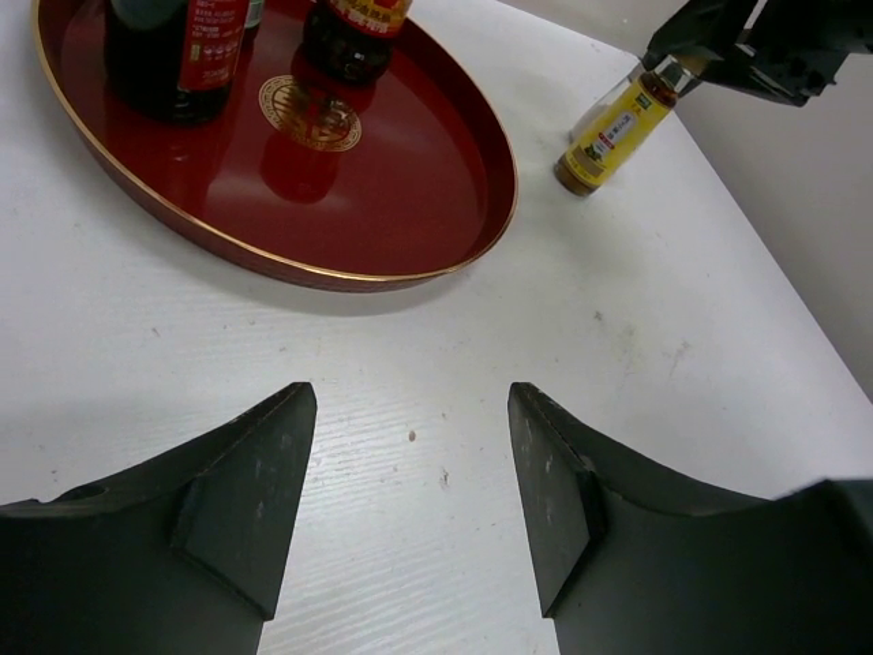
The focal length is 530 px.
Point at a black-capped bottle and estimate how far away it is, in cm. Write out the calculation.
Pixel: (171, 51)
Endpoints: (105, 62), (236, 62)
Apparent span = 236 - 105 = 131 px
Physical span ≈ 6.7 cm
Distance from the camera = focal length · physical span / apparent span = 530 · 6.7 / 131 = 27.1 cm
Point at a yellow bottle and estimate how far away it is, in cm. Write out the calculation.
Pixel: (614, 135)
Endpoints: (607, 108), (640, 142)
Apparent span = √((640 - 607)² + (142 - 108)²) = 47 px
Physical span ≈ 3.9 cm
Distance from the camera = focal length · physical span / apparent span = 530 · 3.9 / 47 = 44.0 cm
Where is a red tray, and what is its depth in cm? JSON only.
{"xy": [389, 198], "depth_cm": 34.7}
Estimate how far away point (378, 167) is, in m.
0.359
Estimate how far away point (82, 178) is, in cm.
25.7
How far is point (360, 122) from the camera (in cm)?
37.4
